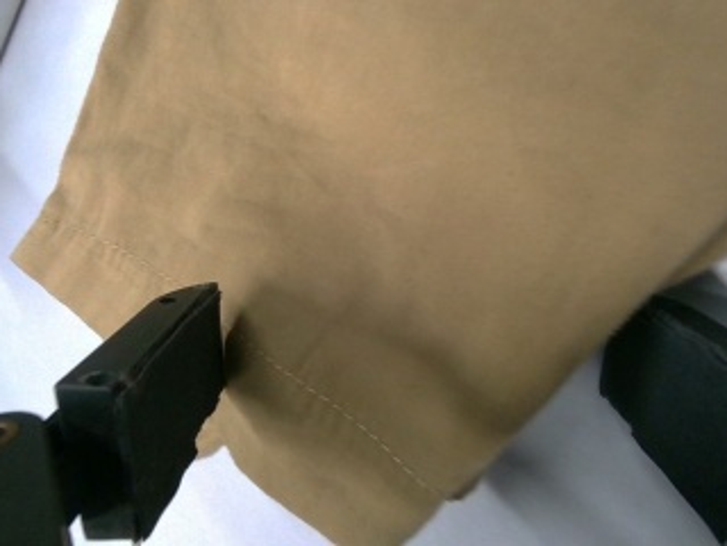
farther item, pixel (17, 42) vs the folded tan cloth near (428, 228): pixel (17, 42)
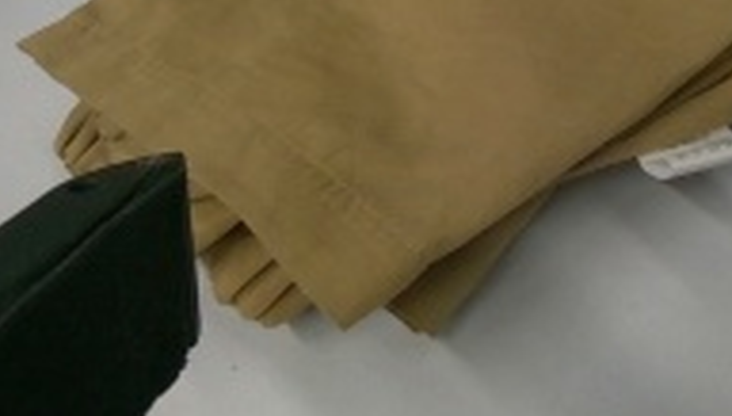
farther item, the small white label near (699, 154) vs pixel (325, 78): pixel (325, 78)
